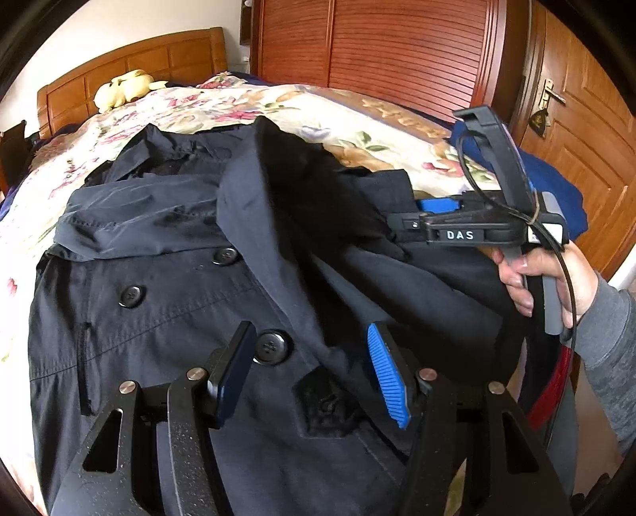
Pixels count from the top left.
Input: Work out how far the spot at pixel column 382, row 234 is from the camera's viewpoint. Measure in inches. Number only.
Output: 8.8
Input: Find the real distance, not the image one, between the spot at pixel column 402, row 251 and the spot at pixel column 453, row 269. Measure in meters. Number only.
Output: 0.050
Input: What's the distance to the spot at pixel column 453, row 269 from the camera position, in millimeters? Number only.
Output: 193
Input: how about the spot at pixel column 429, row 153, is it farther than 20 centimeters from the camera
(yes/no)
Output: yes
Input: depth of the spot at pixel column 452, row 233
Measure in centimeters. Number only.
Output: 16.0
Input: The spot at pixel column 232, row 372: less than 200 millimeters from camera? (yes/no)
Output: yes
